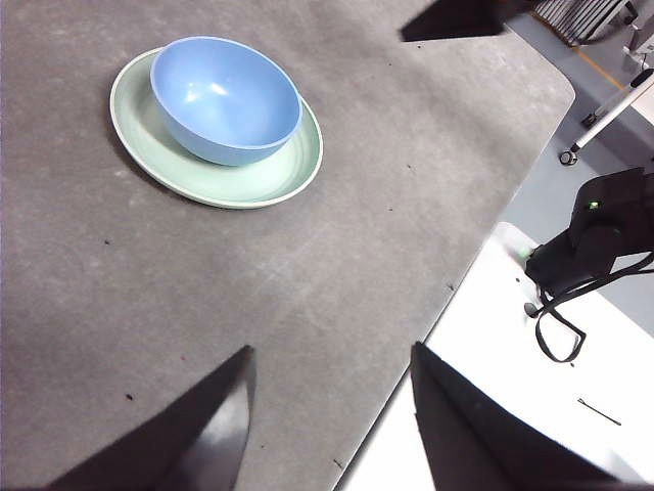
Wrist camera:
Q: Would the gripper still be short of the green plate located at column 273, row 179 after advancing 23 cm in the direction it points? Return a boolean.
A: True
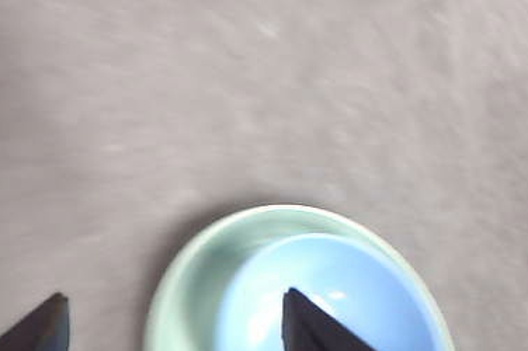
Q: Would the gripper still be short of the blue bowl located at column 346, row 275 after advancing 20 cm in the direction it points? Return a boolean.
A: True
